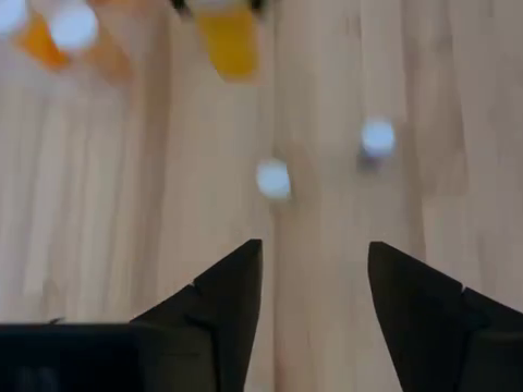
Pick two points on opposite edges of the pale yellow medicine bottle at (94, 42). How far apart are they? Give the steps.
True span ≈ 3.8 cm
Edges: (76, 57), (108, 33)
Apparent span = √((108 - 76)² + (57 - 33)²) = 40 px
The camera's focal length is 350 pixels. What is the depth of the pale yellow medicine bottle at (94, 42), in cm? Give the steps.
Distance = focal length × true span / apparent span = 350 × 3.8 / 40 = 33.2 cm
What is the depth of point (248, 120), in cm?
36.3
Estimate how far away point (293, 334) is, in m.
0.316
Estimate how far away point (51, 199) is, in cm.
36.3
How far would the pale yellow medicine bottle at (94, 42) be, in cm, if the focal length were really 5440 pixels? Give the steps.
Distance = focal length × true span / apparent span = 5440 × 3.8 / 40 = 516.8 cm
